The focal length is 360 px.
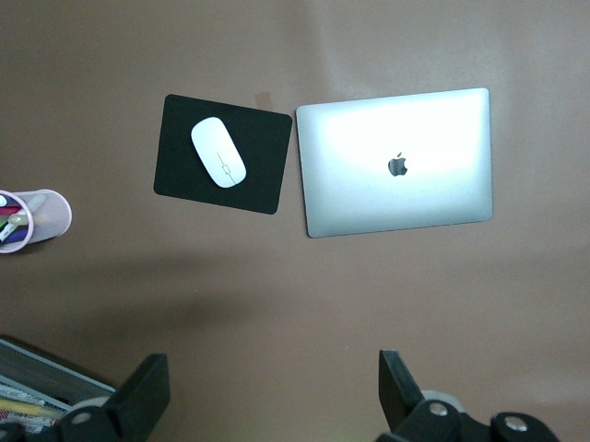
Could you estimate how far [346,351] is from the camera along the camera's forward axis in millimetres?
624

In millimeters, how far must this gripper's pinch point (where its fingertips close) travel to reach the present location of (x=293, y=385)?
521

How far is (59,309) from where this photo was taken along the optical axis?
62.0 centimetres

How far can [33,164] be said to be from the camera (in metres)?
0.585

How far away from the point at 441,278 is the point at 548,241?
18.7cm

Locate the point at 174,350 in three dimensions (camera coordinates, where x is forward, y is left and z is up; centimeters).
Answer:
(62.7, 21.8, -22.2)

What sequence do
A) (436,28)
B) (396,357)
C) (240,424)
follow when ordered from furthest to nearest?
(240,424), (436,28), (396,357)

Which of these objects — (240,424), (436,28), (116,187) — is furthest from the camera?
(240,424)

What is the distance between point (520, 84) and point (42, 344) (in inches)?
36.12

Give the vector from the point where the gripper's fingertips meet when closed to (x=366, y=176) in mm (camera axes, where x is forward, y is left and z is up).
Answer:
(410, -120, 140)

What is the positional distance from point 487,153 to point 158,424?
2.434ft

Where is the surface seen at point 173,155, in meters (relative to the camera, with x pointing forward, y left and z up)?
(0.579, 0.202, 0.114)

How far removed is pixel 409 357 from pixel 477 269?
192 mm

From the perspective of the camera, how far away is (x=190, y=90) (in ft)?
1.856

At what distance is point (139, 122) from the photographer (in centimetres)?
57.4

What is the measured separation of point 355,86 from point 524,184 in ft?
1.048

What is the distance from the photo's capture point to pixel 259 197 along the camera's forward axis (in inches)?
23.13

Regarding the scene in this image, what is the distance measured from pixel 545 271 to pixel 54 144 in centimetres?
84.5

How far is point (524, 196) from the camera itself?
583 mm

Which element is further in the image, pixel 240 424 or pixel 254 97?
pixel 240 424

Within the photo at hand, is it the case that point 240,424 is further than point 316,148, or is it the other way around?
point 240,424

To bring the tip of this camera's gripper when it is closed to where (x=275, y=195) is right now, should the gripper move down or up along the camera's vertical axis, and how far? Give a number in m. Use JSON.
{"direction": "up", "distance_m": 0.110}

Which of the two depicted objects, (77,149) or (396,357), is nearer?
(396,357)

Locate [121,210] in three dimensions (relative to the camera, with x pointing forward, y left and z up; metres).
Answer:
(0.594, 0.296, 0.024)

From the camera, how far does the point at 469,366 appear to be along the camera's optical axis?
625mm

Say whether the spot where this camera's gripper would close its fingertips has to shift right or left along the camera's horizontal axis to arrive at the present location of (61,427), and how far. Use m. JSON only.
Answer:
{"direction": "left", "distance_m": 0.056}

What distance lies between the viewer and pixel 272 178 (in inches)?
22.93
